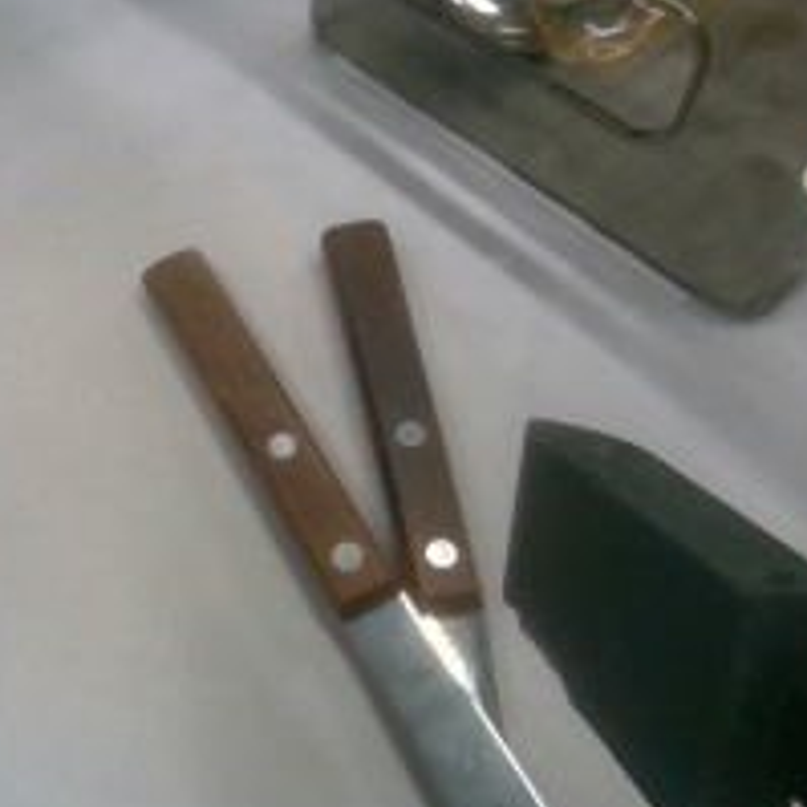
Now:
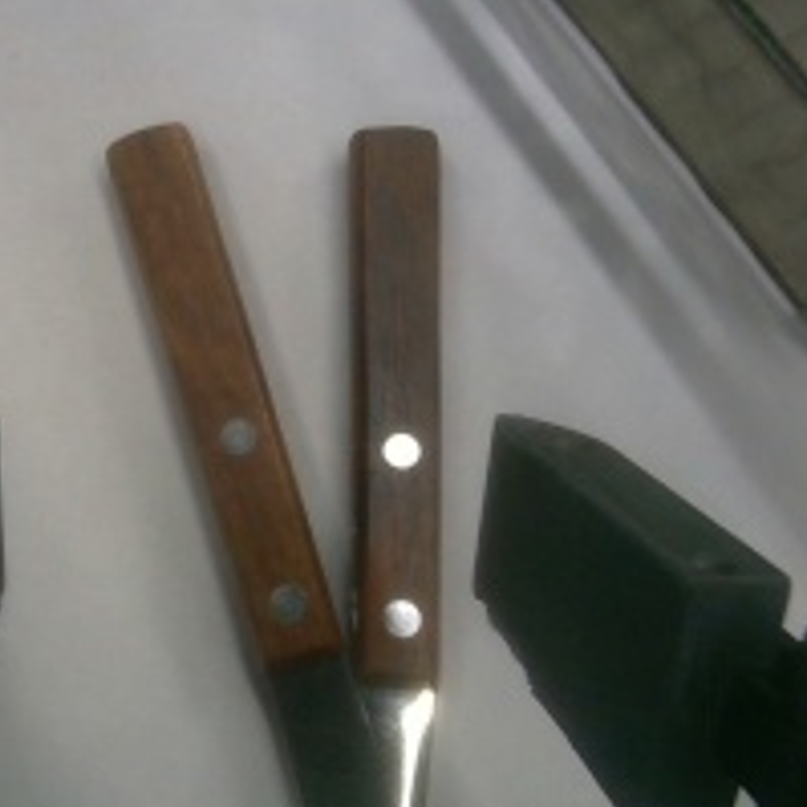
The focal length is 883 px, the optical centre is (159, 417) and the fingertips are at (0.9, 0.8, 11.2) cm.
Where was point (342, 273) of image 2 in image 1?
[336, 331]
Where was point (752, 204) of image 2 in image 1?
[629, 227]
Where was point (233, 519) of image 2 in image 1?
[289, 506]
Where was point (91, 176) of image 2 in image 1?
[132, 300]
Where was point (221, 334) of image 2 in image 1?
[253, 378]
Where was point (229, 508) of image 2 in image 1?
[284, 499]
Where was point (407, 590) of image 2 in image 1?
[440, 532]
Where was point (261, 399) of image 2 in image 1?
[295, 420]
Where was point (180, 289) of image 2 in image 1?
[215, 354]
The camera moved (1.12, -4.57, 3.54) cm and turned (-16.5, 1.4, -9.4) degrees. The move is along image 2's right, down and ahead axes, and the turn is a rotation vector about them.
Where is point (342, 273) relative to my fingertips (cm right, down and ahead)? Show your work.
In image 1: (336, 331)
Lens distortion: small
Without the rotation = (336, 331) rotated by (16.5, -1.4, 9.4) degrees = (359, 93)
Shift in y = 93 - 273 = -180 px
Pixels from centre = 93 - 417 = -324 px
Depth = (focal length * move down - pixels from centre * move ahead) / shift = (883 * (-4.57) - (-324) * 3.54) / (-180) = (-4035.31 - (-1146.96)) / (-180) = -2888.35 / (-180) = 16.0 cm
Right of the camera = (x - centre x) * depth / focal length = (342 - 159) * 16.0 / 883 = 3.3 cm
Down from the camera = (y - centre y) * depth / focal length = (273 - 417) * 16.0 / 883 = -2.6 cm
From the fingertips = (right, down, depth) - fingertips = (3.3, -2.6, 16.0) - (0.9, 0.8, 11.2) = (2.4, -3.4, 4.8) cm
Would the fingertips close on that exact spot? no
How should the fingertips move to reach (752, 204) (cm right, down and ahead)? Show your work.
In image 1: (629, 227)
Lens distortion: small
Without the rotation = (629, 227) rotated by (16.5, -1.4, 9.4) degrees = (694, 30)
Shift in y = 30 - 204 = -174 px
Pixels from centre = 30 - 417 = -387 px
Depth = (focal length * move down - pixels from centre * move ahead) / shift = (883 * (-4.57) - (-387) * 3.54) / (-174) = (-4035.31 - (-1369.98)) / (-174) = -2665.33 / (-174) = 15.3 cm
Right of the camera = (x - centre x) * depth / focal length = (752 - 159) * 15.3 / 883 = 10.3 cm
Down from the camera = (y - centre y) * depth / focal length = (204 - 417) * 15.3 / 883 = -3.7 cm
From the fingertips = (right, down, depth) - fingertips = (10.3, -3.7, 15.3) - (0.9, 0.8, 11.2) = (9.4, -4.5, 4.1) cm
Would the fingertips close on that exact spot? no
